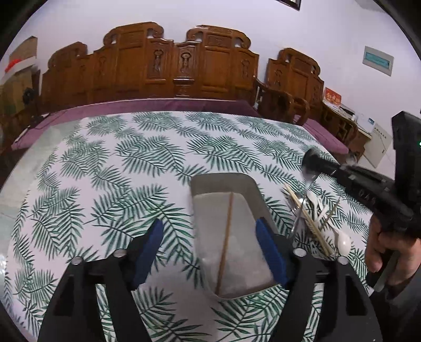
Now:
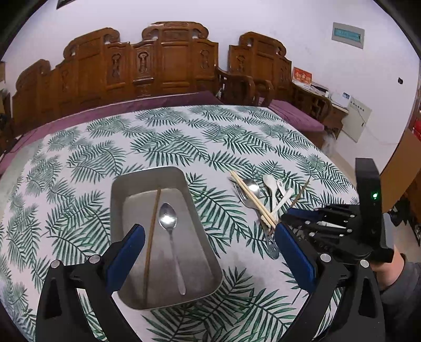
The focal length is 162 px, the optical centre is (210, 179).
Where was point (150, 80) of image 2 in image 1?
[191, 81]
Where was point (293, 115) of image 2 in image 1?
[322, 135]
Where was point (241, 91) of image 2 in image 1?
[278, 106]
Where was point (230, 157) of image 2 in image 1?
[280, 171]
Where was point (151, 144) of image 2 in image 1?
[209, 147]
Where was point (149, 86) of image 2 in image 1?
[188, 87]
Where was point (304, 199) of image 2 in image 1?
[336, 215]
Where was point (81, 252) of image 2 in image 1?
hidden
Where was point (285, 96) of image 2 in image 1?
[314, 115]
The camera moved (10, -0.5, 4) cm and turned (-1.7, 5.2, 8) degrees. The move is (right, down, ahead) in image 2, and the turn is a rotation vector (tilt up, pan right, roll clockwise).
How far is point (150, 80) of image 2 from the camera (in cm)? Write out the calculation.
Same point in image 1: (191, 81)
Lens distortion: too large to triangulate
Estimated depth ≈ 101.1 cm
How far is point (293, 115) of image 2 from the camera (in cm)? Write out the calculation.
Same point in image 1: (322, 135)
Lens distortion: too large to triangulate
Estimated depth ≈ 100.3 cm
